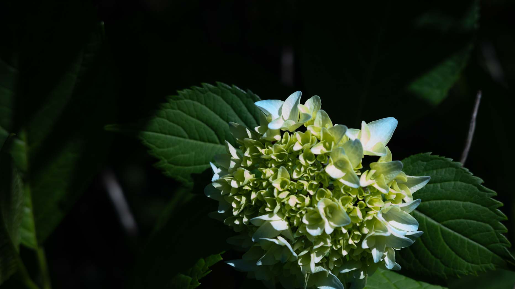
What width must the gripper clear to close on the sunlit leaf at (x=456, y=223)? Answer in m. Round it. Roughly 0.06m.
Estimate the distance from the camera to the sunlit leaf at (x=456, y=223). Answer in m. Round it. Roughly 0.27m.
